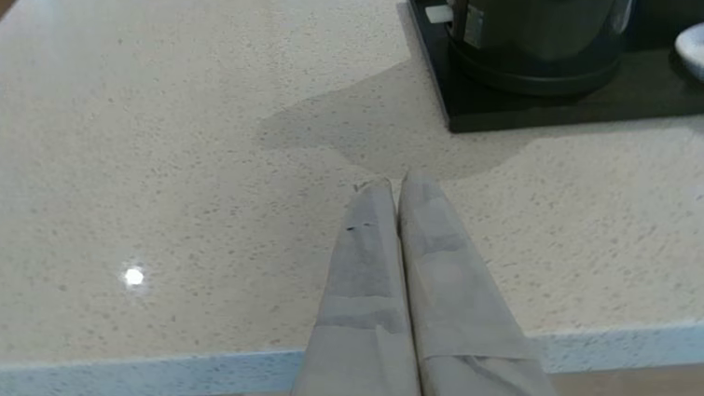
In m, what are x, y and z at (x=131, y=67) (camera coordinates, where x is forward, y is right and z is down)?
(0.544, -0.199, -0.117)

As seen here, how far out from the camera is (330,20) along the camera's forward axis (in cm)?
59.2

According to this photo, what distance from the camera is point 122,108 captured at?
49.3cm

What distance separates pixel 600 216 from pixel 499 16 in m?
0.161

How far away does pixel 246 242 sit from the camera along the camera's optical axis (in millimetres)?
371

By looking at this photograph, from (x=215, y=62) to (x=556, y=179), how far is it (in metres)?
0.310

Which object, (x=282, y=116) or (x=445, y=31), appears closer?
(x=282, y=116)

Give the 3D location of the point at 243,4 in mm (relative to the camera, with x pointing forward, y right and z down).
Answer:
(629, -112, -199)

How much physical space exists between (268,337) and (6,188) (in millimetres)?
239

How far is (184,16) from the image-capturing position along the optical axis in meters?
0.618

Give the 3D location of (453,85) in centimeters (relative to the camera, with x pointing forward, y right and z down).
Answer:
(48.6, 8.0, -8.9)

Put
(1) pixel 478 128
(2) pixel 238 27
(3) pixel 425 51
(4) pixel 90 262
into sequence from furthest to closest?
(2) pixel 238 27 → (3) pixel 425 51 → (1) pixel 478 128 → (4) pixel 90 262

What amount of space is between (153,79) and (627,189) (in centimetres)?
38.6

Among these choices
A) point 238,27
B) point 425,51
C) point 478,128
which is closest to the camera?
point 478,128

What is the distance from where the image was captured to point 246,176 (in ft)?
1.379

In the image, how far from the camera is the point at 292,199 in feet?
1.312

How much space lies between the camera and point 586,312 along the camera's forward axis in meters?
0.323

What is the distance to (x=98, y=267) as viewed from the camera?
1.180ft

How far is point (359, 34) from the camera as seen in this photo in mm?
569

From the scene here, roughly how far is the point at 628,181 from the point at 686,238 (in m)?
0.057

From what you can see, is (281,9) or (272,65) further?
(281,9)

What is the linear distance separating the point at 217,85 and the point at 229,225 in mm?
175

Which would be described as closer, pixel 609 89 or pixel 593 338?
pixel 593 338
